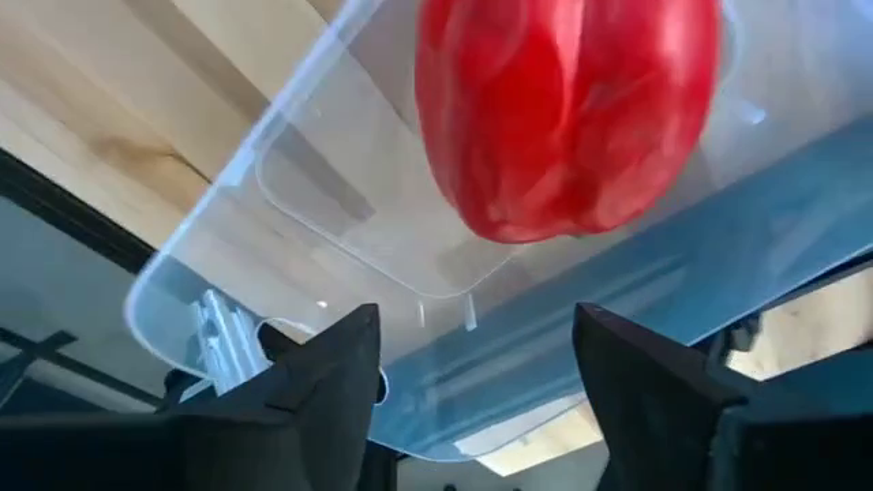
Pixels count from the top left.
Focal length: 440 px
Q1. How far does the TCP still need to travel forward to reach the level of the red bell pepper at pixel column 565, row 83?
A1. Approximately 0.006 m.

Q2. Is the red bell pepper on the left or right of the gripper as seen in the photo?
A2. Right.

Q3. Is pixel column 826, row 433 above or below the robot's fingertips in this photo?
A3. Below.

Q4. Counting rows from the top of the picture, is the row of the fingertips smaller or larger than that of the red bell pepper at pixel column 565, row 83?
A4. Larger.

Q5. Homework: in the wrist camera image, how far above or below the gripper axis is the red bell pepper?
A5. 0.055 m up.

